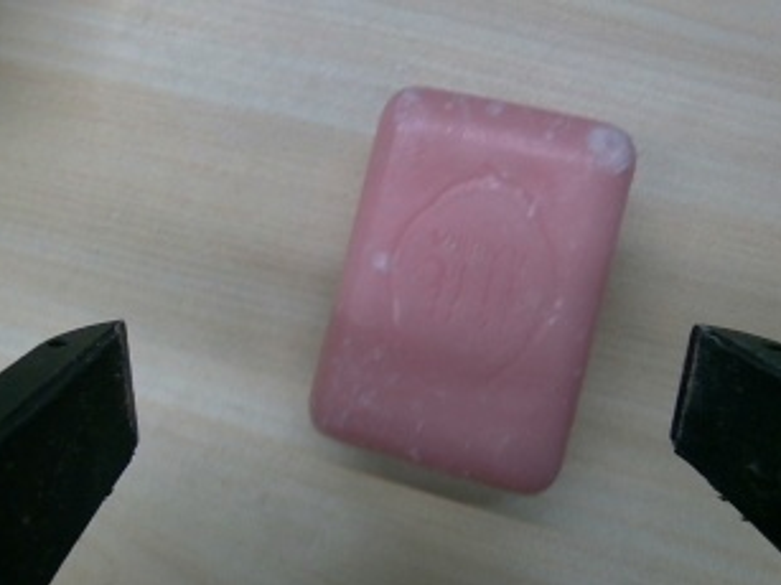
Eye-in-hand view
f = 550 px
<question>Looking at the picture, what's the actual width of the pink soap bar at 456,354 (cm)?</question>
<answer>About 4.9 cm, judging by the image.</answer>
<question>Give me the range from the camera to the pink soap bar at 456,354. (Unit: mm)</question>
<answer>107 mm or so.</answer>
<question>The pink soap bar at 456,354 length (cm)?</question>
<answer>About 7.3 cm, I think.</answer>
